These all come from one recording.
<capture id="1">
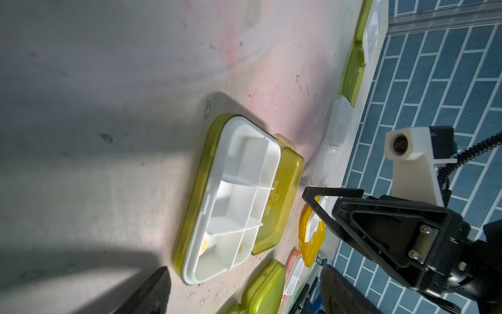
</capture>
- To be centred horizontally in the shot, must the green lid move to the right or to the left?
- Left
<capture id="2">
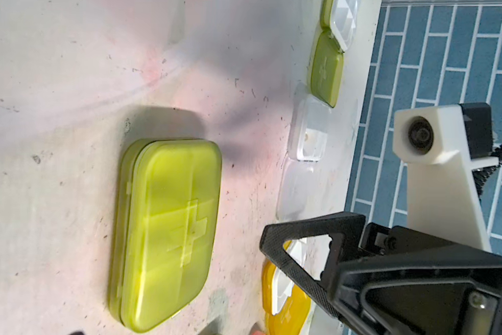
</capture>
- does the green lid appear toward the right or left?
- Left
